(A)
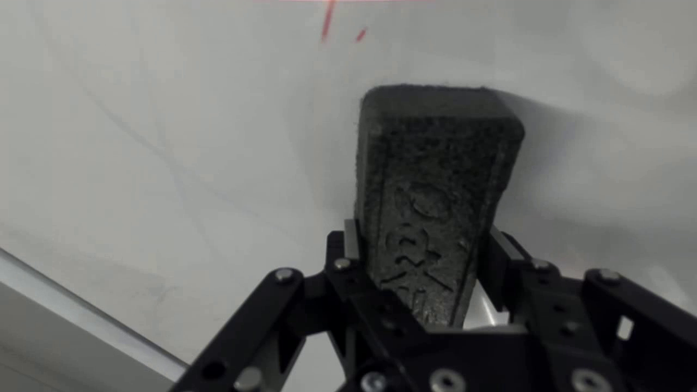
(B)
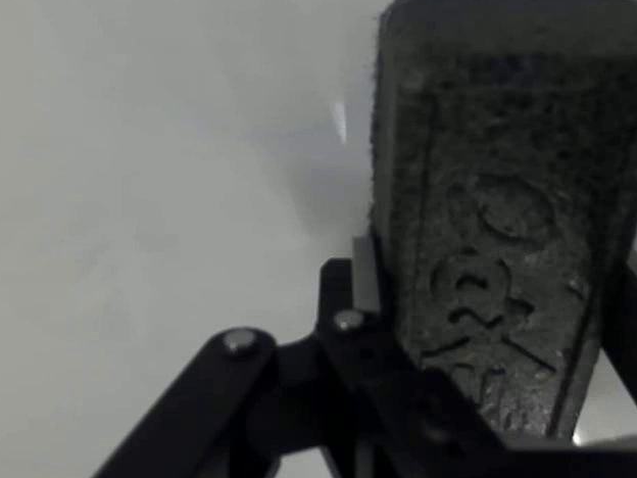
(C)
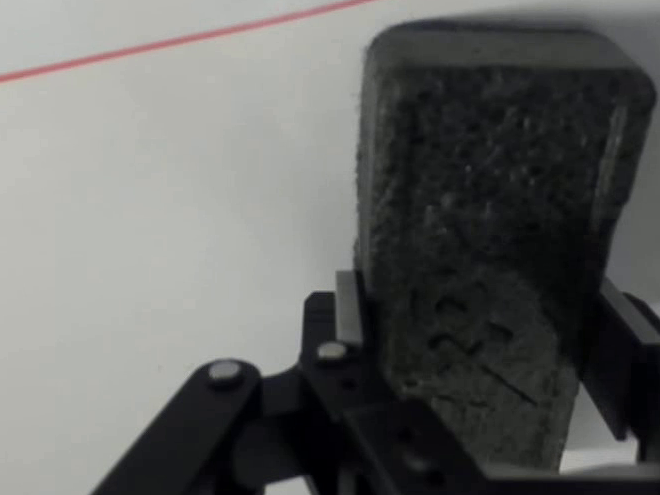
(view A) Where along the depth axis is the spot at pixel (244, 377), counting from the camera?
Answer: 8.7cm.
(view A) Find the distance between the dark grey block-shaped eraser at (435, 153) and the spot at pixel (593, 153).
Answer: 8.3cm.
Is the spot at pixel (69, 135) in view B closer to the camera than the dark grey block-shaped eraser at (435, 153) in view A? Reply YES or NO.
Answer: NO.
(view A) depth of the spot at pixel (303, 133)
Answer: 16.5cm.
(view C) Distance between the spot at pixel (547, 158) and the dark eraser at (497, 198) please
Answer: 1.2cm.
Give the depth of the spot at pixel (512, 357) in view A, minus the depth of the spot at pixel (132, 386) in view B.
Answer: -13.3cm.
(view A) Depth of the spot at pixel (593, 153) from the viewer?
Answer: 15.7cm.
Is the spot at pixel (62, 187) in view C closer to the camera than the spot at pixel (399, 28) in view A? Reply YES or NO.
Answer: NO.
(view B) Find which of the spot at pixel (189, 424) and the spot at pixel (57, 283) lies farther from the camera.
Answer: The spot at pixel (57, 283).
